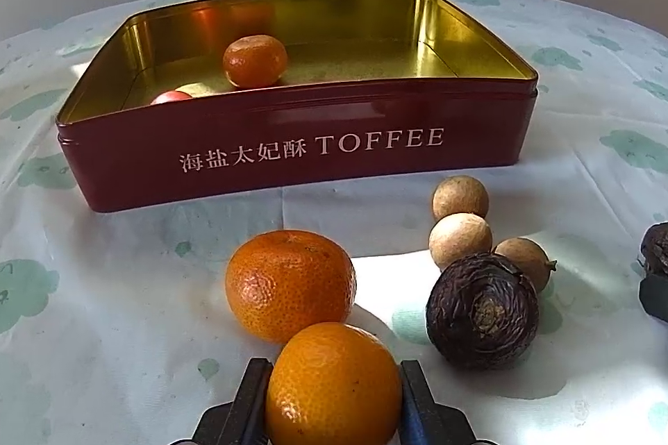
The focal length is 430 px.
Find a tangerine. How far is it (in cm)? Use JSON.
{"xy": [331, 408], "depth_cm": 9.3}
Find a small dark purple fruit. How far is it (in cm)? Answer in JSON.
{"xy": [482, 308], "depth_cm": 12.9}
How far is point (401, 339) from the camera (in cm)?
14.6
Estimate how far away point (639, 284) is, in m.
0.160
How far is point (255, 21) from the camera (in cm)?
29.1
